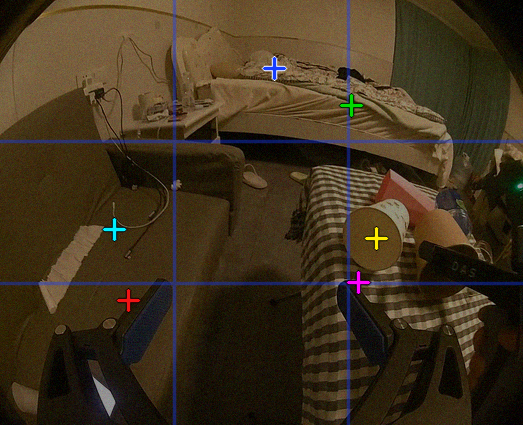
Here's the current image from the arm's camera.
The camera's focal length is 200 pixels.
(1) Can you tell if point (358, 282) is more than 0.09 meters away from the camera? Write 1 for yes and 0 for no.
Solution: 1
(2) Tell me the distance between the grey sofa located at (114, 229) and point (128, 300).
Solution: 0.251 meters
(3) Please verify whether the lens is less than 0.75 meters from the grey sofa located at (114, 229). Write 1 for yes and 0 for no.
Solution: 1
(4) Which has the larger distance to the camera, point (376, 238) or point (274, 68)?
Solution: point (274, 68)
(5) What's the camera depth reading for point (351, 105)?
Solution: 0.967 meters
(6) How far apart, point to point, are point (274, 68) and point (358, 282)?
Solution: 1.453 meters
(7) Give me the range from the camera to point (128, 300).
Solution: 0.358 meters
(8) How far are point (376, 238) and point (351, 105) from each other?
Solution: 1.183 meters
